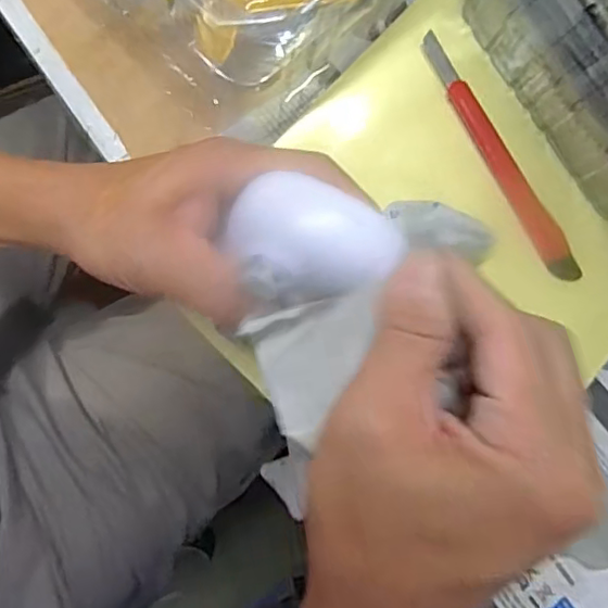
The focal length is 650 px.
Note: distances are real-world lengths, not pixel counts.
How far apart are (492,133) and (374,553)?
24.7cm

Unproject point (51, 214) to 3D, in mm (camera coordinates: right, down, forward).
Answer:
(-118, -43, 285)

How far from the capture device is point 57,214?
0.283 m

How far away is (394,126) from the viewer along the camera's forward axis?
0.374m

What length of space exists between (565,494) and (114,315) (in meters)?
0.428

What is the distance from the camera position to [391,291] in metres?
0.249

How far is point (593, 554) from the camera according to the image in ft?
1.224

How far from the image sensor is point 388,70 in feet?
1.217

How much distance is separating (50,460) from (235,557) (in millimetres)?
633

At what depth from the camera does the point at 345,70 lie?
0.369 m

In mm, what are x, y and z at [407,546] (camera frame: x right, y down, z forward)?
(28, 68, 221)

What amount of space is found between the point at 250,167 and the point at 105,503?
1.040ft

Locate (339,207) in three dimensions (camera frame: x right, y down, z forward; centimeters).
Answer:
(1.2, -4.1, 26.0)

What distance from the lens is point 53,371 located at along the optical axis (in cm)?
49.2

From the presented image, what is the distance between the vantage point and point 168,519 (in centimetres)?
51.2

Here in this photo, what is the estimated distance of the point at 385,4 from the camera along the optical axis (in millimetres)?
369

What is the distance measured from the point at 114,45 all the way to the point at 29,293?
0.277m

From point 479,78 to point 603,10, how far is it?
0.102 metres
